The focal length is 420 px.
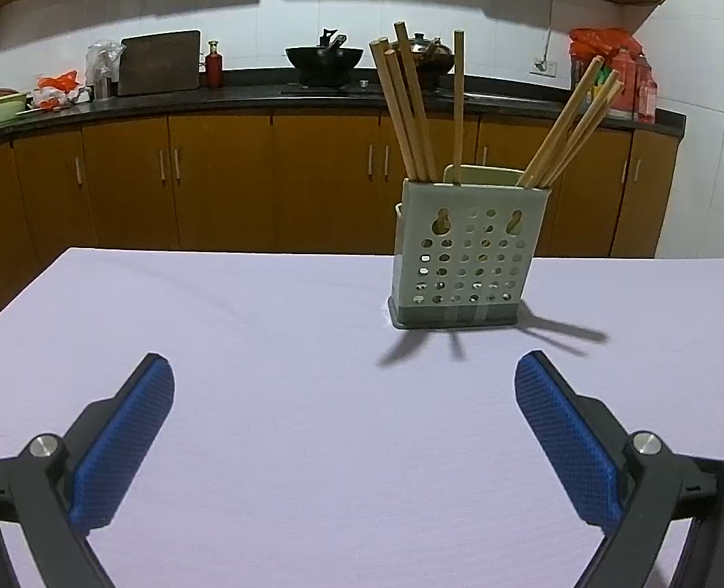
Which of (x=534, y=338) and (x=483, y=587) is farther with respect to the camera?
(x=534, y=338)

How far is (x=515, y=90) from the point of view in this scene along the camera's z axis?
190.4 cm

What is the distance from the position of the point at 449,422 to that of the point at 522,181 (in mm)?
214

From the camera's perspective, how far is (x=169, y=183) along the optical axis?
139.8 centimetres

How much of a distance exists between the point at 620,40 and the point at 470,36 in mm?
873

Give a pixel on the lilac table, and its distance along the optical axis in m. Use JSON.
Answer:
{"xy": [321, 451], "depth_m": 0.270}

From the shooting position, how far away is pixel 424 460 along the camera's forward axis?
0.874 feet

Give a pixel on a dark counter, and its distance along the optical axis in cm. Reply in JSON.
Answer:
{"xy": [226, 96], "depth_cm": 136.5}

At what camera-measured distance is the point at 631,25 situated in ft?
5.436

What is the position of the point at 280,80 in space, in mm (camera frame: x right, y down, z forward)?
(-383, -995, 1743)

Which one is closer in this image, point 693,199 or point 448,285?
point 448,285

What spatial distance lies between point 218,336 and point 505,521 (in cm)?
28.7

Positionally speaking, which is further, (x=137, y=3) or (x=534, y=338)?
(x=137, y=3)

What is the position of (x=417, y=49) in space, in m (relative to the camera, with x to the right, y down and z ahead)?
(0.235, -0.980, 1.465)

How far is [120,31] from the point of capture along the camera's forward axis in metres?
1.502

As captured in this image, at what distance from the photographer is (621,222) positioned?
1.740 meters

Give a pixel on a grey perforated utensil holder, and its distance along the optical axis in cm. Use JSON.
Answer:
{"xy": [461, 263], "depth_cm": 37.3}

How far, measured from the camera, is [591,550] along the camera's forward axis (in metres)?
0.191

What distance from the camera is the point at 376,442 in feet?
0.921

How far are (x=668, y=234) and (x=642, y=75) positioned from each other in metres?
0.838
